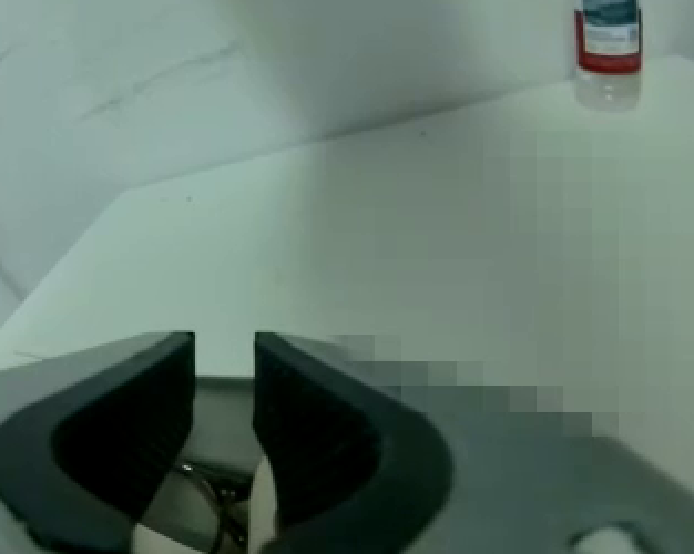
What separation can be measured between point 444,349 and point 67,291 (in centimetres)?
36.0

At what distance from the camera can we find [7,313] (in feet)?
2.742

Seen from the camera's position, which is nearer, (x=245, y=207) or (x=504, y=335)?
(x=504, y=335)

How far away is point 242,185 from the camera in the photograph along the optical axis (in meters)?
0.371

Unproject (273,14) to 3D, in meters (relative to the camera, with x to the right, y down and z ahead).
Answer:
(-0.061, -0.279, 0.283)

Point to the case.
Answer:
[189, 552]

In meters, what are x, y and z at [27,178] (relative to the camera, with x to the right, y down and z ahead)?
(-0.595, -0.147, 0.427)

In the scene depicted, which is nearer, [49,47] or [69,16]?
[69,16]

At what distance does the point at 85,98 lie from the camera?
1.075 ft

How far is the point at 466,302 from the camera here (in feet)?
0.744

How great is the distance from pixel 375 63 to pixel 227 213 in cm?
23.8

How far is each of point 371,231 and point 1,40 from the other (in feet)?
1.990

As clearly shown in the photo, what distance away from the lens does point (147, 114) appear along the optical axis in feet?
1.170

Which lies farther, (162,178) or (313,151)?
(162,178)

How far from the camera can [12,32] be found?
0.230 m

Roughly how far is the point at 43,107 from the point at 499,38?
2.148 ft

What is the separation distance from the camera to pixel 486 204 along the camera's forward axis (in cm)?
27.1

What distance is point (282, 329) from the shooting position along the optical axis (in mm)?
238
